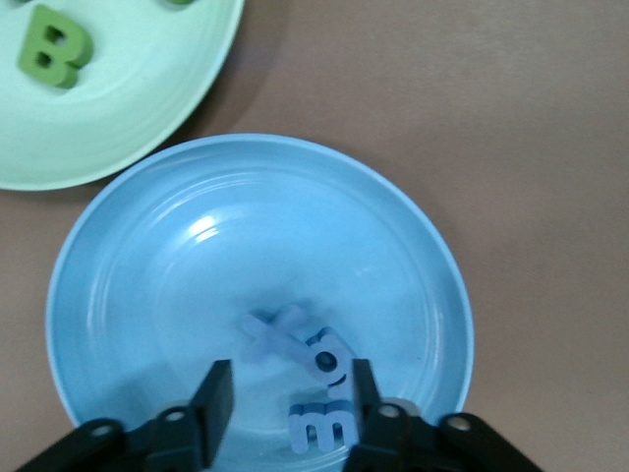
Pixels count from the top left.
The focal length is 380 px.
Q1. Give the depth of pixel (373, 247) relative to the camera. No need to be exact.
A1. About 182 millimetres.

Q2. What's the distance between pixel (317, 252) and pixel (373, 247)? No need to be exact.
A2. Roughly 27 millimetres in a straight line.

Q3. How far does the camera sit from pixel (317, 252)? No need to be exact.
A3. Estimated at 185 millimetres.

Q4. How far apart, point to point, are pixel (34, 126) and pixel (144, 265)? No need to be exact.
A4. About 81 millimetres, straight-line.

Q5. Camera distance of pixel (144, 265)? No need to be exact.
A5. Depth: 187 millimetres.

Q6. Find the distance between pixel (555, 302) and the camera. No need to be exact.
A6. Looks like 187 millimetres.

